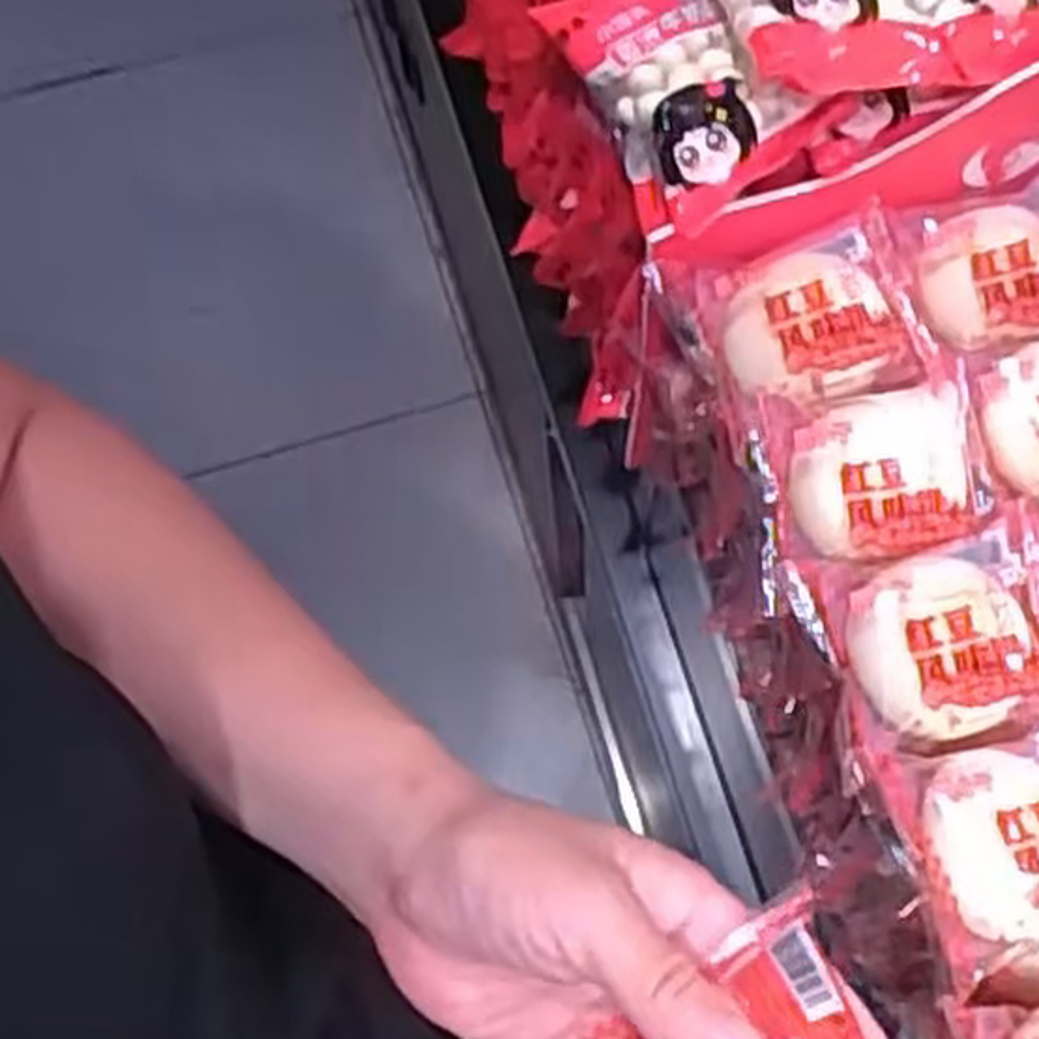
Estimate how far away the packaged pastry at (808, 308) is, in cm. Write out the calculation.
Edge pixels: (709, 359), (900, 294)
Physical size ≈ 7.2 cm
Size in the image = sqrt((900 - 709)^2 + (359 - 294)^2) = 202 px
Focal length ≈ 1350 px
Distance from the camera = focal length * physical size / size in the image = 1350 * 7.2 / 202 = 48.1 cm
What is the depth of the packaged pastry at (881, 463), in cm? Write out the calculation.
Edge pixels: (783, 489), (976, 489)
Physical size ≈ 6.5 cm
Size in the image = 976 - 783 = 193 px
Distance from the camera = focal length * physical size / size in the image = 1350 * 6.5 / 193 = 45.5 cm
